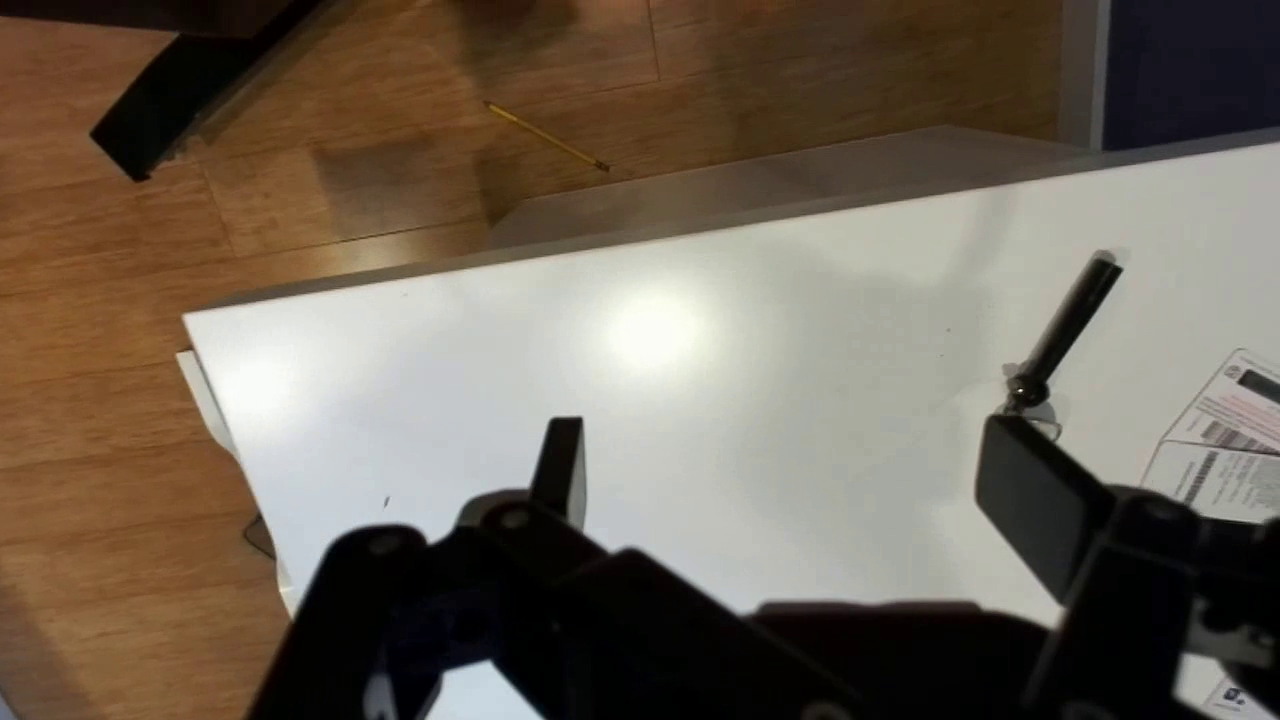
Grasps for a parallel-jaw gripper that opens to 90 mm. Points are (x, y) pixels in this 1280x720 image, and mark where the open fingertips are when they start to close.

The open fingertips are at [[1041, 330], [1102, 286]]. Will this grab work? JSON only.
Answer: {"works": false, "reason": "too_narrow"}

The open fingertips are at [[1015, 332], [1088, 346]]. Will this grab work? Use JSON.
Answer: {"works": true}

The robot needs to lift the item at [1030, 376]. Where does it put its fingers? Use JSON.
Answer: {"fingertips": [[1023, 319], [1091, 342]]}

